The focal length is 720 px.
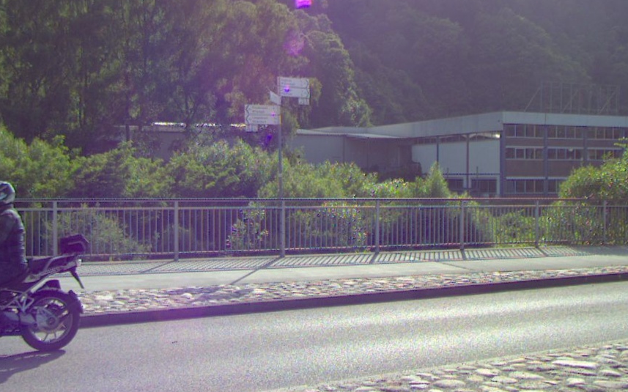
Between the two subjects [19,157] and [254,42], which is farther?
[254,42]

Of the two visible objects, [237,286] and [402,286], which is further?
[402,286]

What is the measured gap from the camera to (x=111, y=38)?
68.2 metres

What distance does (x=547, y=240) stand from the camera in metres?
20.7

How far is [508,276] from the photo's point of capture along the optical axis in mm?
13074

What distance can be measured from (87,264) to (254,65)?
7347 centimetres

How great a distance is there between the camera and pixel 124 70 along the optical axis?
7423 centimetres

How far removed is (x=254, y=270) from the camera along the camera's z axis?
12936 millimetres

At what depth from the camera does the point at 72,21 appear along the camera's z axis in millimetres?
67441

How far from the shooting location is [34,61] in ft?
209

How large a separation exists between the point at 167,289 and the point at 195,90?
66954mm

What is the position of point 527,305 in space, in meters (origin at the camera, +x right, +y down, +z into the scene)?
(3.02, 1.50, 10.65)

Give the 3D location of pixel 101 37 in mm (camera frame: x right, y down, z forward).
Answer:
(-20515, -14605, 67664)

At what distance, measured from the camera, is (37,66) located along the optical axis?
208ft

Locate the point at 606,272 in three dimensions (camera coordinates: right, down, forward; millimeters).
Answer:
(5602, 1418, 14553)

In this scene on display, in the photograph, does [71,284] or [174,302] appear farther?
[174,302]

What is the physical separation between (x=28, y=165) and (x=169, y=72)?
1444 inches

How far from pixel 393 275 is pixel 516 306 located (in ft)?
9.18

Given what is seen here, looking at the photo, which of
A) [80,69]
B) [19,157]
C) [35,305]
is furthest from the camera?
[80,69]

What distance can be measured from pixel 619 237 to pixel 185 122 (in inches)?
2312

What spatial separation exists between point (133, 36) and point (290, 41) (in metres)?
17.2

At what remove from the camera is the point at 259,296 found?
1017 cm

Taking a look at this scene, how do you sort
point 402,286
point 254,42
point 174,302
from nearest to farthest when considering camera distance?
point 174,302 → point 402,286 → point 254,42
